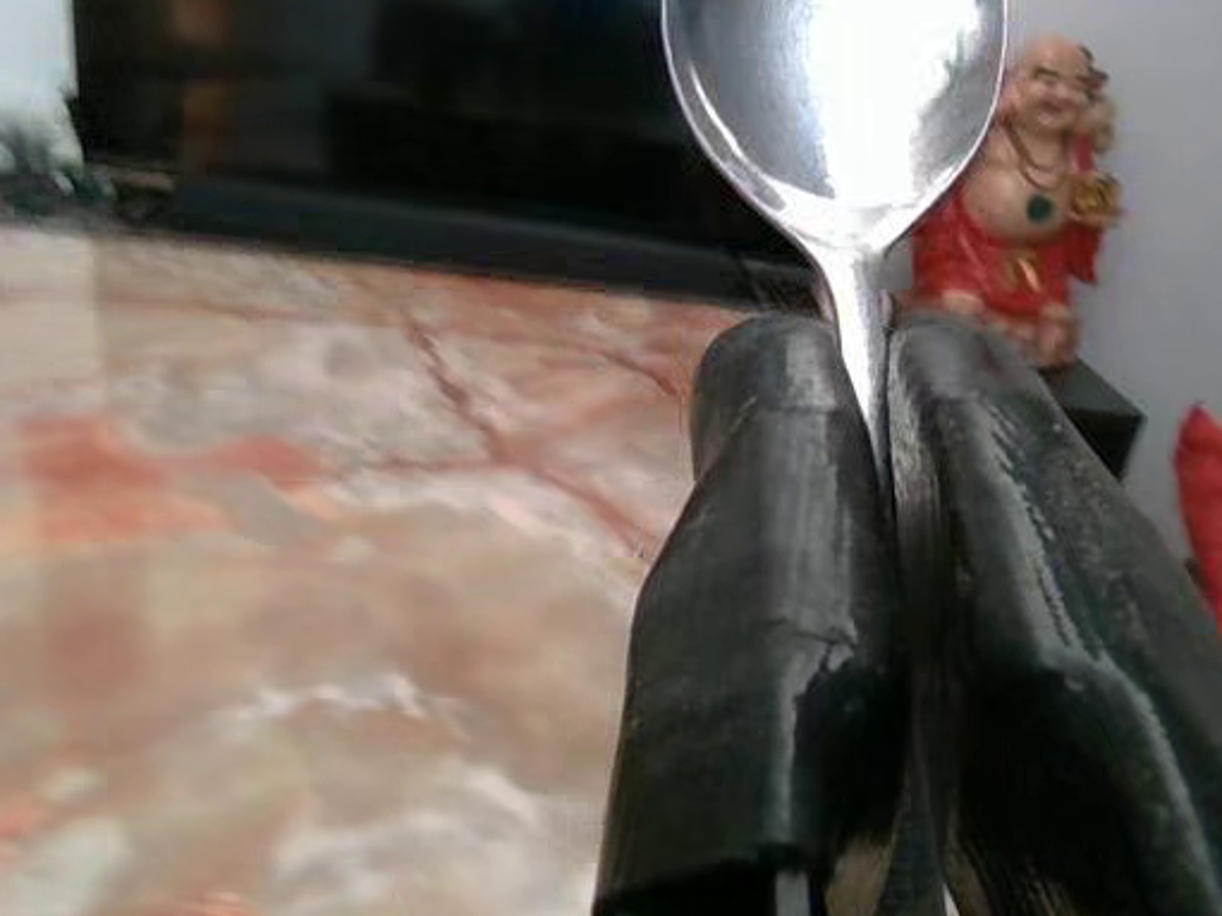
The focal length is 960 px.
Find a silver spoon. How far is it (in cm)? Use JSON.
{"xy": [838, 8], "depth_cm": 11.3}
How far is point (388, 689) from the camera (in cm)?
35.6
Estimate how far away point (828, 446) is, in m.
0.072
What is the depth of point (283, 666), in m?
0.361
